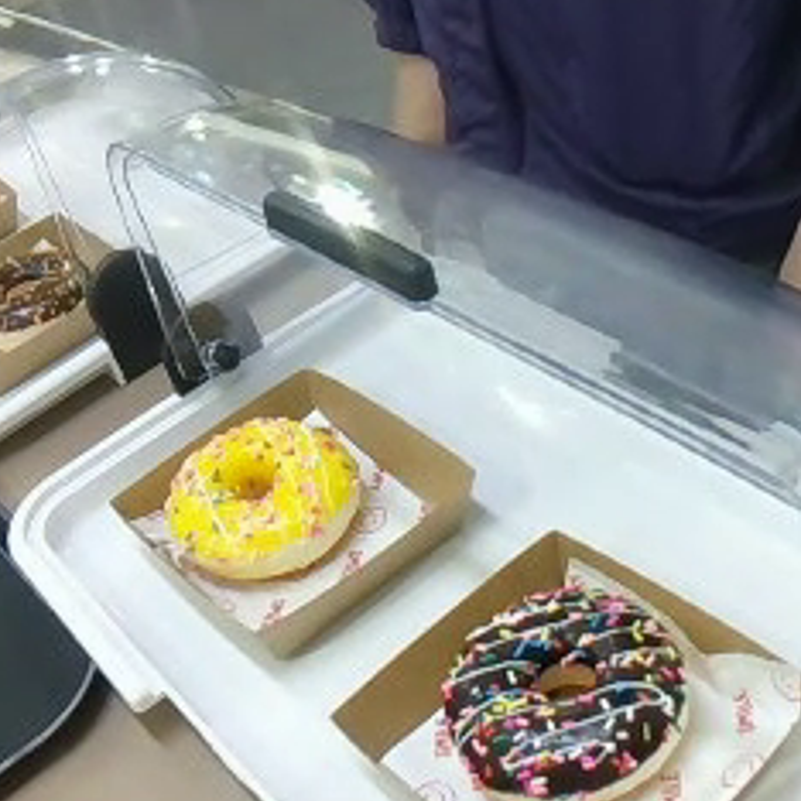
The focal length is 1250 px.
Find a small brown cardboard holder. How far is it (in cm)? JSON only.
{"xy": [282, 614], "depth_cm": 53.6}
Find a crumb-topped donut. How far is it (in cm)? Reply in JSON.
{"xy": [563, 693], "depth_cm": 45.8}
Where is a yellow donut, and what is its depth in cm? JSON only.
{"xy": [261, 504], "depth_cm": 56.5}
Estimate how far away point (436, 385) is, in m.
0.655
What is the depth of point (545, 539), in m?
0.521
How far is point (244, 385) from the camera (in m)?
0.674
